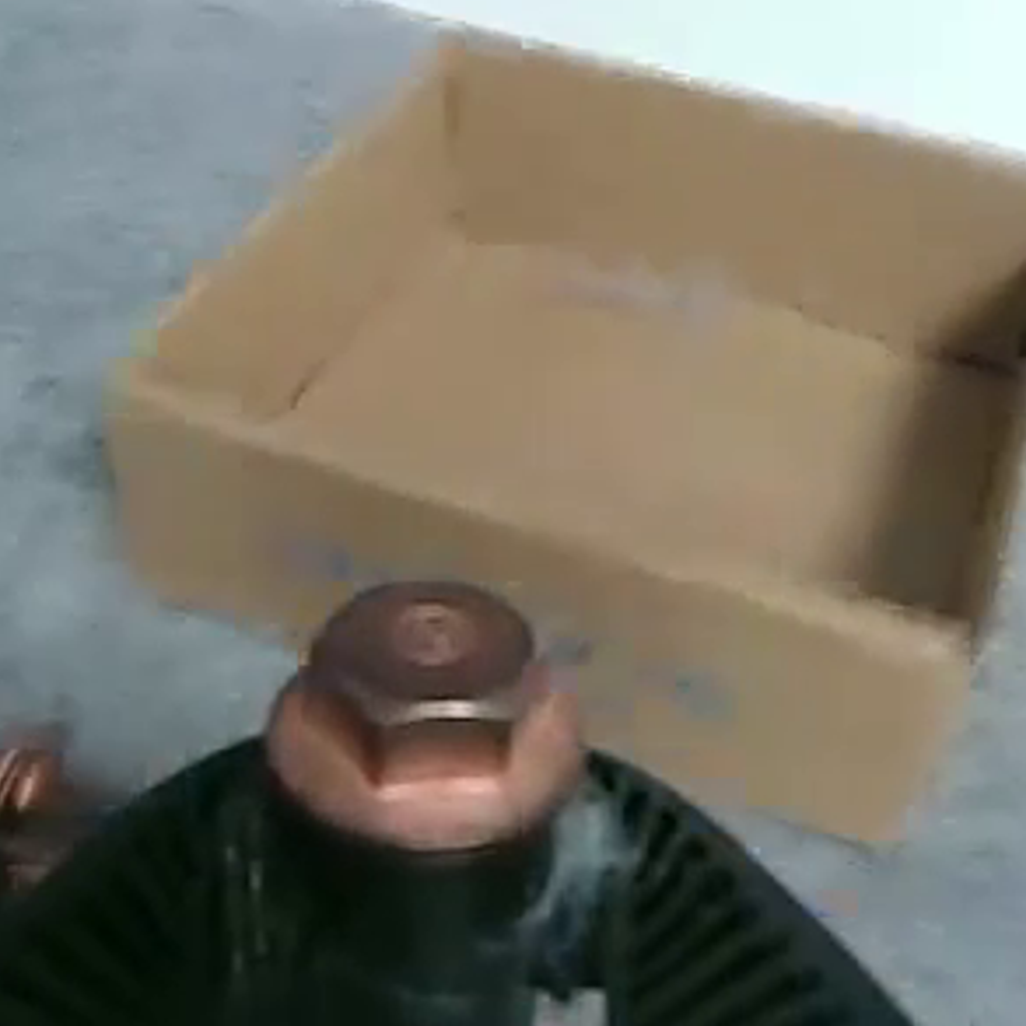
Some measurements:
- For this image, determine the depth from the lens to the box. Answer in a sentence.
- Seen from the camera, the box lies at a depth of 37.2 cm.
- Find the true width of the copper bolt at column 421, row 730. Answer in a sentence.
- The real width of the copper bolt at column 421, row 730 is roughly 1.9 cm.
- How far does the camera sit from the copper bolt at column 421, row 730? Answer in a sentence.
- Seen from the camera, the copper bolt at column 421, row 730 lies at a depth of 10.0 cm.
